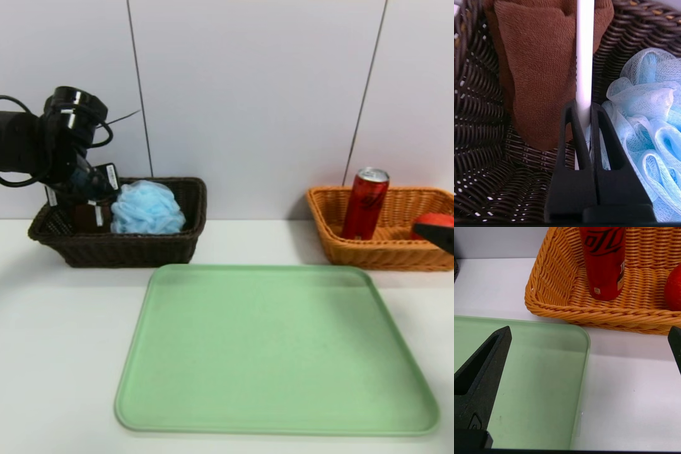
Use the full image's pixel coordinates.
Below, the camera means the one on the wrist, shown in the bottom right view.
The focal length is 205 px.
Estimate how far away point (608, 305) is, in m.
0.340
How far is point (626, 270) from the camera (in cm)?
36.6
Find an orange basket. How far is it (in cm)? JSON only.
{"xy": [557, 290], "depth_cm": 32.7}
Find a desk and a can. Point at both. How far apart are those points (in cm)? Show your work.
Desk: at (636, 391), depth ≈ 27.3 cm
Can: at (604, 265), depth ≈ 28.3 cm
Offset in the image plane ≈ 17.7 cm
Depth offset = 28.3 - 27.3 = 1.0 cm
Total distance = √(offset in the image plane² + depth offset²) = √(17.7² + 1.0²) = 17.7 cm
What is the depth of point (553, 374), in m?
0.302
